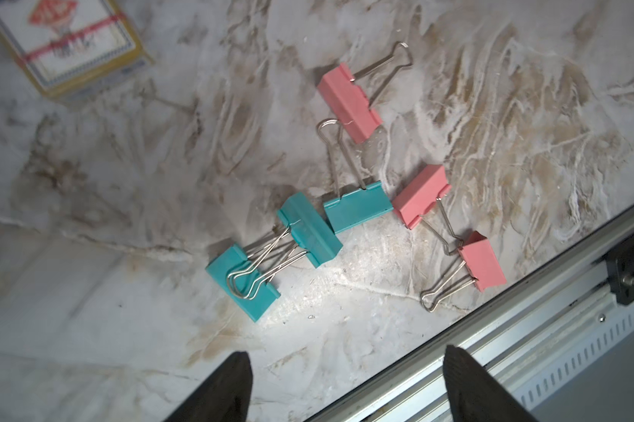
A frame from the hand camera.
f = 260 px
jaws-to-teal binder clip located at (361, 204) translation - 1.1 cm right; 0.4 cm up; 12.2 cm forward.
shift to point the gripper at the pink clip located at (427, 189) - 6.5 cm right; 1.2 cm up.
remaining TCP advance to the pink clip located at (427, 189) - 13.5 cm.
